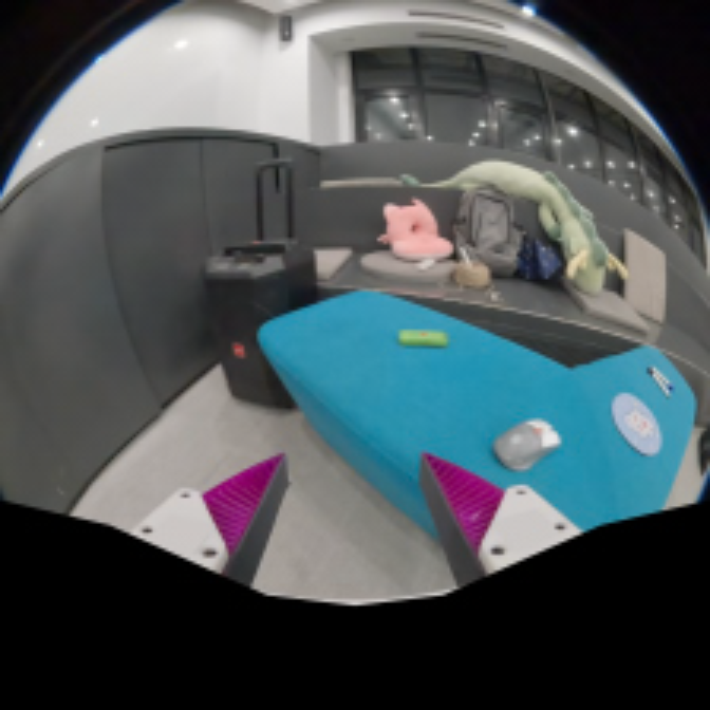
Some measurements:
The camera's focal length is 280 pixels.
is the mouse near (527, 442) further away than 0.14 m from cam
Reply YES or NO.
YES.

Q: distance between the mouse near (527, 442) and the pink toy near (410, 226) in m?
1.15 m.

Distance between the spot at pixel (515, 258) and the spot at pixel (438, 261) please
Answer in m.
0.36 m.

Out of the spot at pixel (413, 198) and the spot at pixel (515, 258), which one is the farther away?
The spot at pixel (413, 198).

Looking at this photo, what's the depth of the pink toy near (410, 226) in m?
1.21 m.

